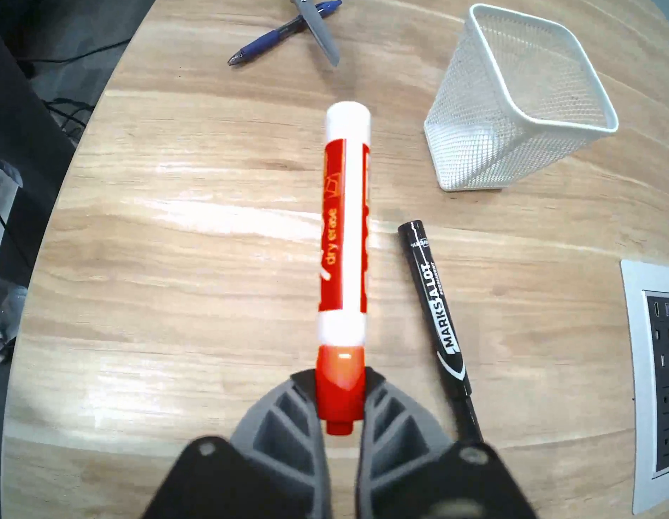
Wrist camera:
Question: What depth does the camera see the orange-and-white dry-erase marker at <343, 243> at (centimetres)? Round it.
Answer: Somewhere near 11 cm.

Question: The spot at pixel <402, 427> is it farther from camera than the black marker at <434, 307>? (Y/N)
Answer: N.

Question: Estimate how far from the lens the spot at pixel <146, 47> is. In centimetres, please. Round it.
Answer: That's 28 cm.

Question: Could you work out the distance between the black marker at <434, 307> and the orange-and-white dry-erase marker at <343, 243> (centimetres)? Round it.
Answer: approx 14 cm

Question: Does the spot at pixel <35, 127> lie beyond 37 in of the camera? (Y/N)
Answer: N.

